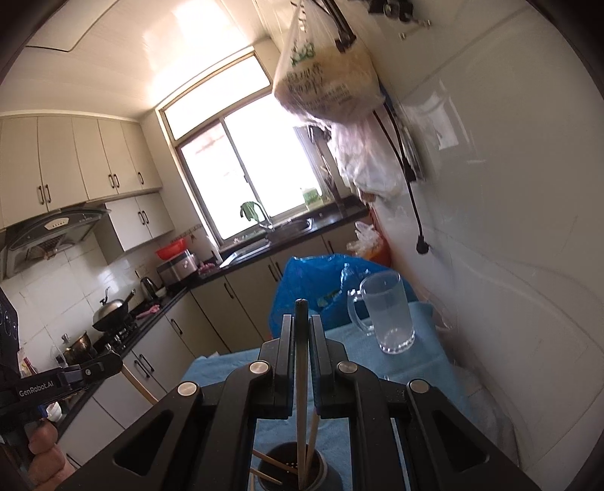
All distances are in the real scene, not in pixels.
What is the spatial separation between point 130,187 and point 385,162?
6.401ft

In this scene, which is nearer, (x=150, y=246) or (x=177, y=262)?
(x=177, y=262)

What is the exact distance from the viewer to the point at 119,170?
1.404m

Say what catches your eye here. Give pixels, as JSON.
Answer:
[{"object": "holder cup", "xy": [324, 476]}]

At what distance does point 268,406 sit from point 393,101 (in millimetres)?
534

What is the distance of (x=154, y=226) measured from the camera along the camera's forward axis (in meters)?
1.812

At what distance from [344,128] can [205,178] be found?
1873 millimetres

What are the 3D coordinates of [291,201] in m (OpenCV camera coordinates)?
(-0.060, -0.542, 2.037)

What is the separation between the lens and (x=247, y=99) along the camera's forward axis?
1724 millimetres

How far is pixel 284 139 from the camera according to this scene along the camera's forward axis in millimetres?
1841

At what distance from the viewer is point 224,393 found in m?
0.064

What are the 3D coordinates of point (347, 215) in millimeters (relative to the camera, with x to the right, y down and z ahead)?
(314, -289, 1426)

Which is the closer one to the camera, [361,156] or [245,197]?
[361,156]

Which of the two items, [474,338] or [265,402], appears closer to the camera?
[265,402]

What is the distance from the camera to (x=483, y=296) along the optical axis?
13.25 inches

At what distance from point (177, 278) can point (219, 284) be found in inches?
13.27

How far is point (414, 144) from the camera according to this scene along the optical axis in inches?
15.60

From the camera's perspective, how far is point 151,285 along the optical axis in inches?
68.04
